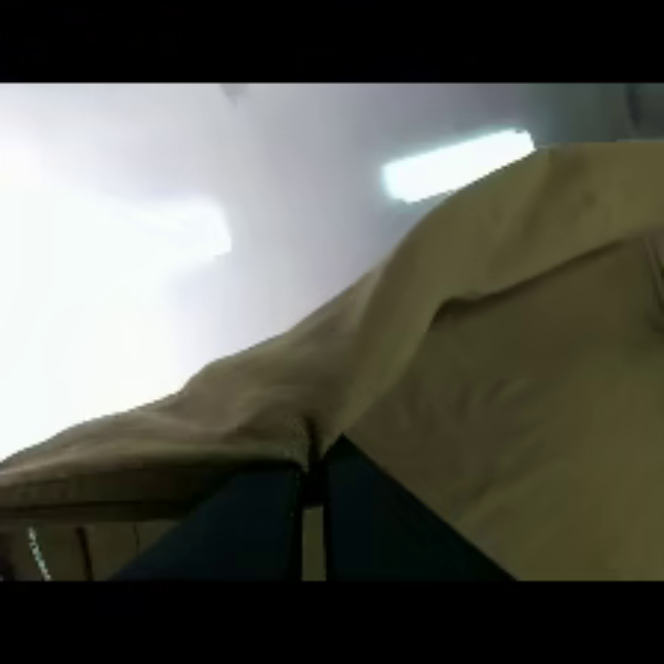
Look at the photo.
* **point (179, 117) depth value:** 382 mm
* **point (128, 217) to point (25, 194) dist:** 50 mm
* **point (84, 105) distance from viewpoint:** 352 mm
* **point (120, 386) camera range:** 343 mm
